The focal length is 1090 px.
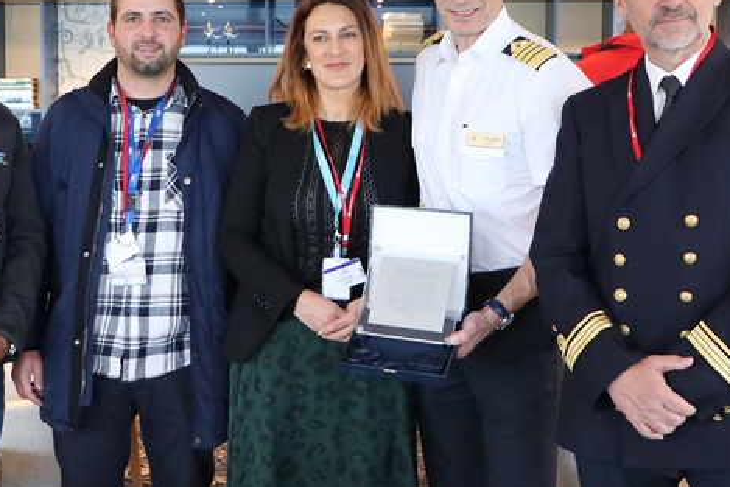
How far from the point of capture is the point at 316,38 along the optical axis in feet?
8.89

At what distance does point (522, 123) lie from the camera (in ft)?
8.23

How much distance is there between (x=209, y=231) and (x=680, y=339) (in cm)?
129

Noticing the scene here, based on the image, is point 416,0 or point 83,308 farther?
point 416,0

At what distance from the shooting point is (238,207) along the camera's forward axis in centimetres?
277

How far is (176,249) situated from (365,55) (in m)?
0.69

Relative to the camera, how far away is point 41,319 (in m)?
2.82

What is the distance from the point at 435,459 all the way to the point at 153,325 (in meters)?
0.80

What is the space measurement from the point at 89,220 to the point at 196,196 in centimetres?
28

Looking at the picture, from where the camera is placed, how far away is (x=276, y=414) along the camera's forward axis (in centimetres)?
273

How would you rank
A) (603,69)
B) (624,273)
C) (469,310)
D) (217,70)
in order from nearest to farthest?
(624,273) < (469,310) < (603,69) < (217,70)

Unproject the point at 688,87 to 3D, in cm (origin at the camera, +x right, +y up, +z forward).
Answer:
(60, 29, 205)

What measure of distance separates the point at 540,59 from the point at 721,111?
572 mm

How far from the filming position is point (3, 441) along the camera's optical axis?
3489mm

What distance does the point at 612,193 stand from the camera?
6.97 ft

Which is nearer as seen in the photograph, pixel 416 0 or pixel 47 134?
pixel 47 134

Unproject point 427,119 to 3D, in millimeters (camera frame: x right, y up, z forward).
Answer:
(151, 302, 2661)

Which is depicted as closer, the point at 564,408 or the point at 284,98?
the point at 564,408

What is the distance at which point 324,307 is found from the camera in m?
2.60

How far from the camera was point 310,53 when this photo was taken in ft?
8.93

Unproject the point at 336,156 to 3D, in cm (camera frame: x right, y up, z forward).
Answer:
(-7, 22, 274)

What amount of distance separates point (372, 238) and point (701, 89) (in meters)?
0.82

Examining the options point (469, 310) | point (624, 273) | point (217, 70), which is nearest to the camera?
point (624, 273)
